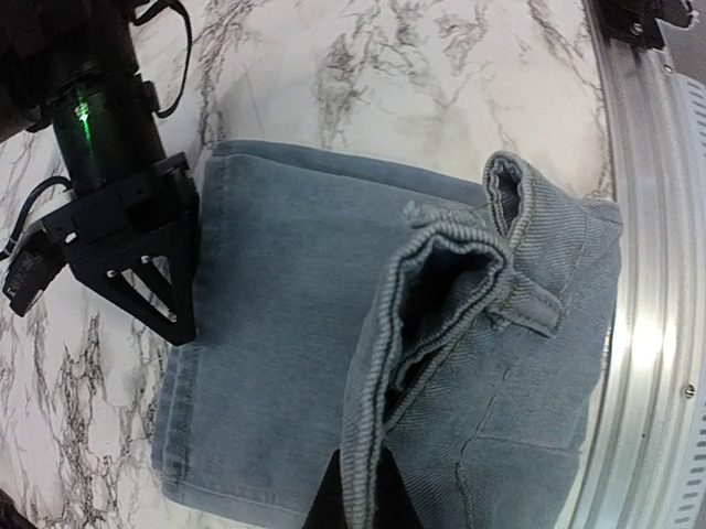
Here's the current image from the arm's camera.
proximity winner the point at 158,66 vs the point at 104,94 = point at 104,94
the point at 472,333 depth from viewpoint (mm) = 118
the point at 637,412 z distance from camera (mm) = 193
